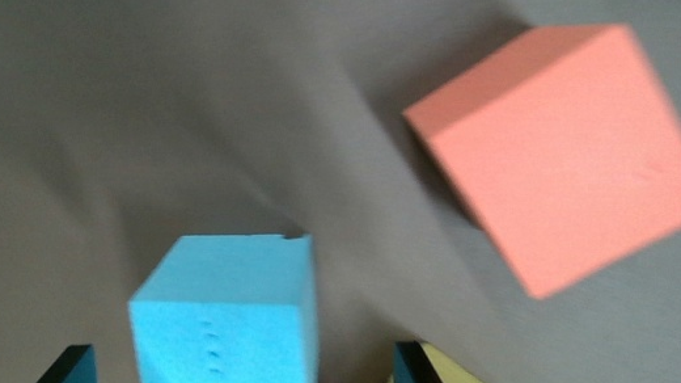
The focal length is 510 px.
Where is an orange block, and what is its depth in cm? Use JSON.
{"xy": [559, 139], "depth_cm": 14.2}
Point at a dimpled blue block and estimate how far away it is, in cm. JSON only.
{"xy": [225, 310], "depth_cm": 16.3}
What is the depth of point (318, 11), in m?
0.198
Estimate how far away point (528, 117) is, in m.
0.142
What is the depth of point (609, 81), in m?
0.138
